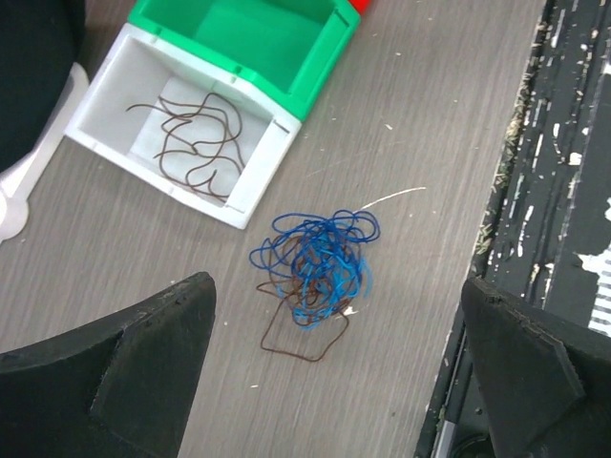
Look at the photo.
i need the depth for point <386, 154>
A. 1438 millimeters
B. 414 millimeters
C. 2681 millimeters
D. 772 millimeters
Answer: B
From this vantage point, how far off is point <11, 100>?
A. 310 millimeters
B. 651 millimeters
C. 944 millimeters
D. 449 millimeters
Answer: D
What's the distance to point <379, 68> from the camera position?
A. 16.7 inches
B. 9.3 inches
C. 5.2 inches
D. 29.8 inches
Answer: A
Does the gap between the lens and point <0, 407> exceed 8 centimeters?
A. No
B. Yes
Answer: A
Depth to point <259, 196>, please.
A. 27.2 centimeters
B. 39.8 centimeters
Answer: B
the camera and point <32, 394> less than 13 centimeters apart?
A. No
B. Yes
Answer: B
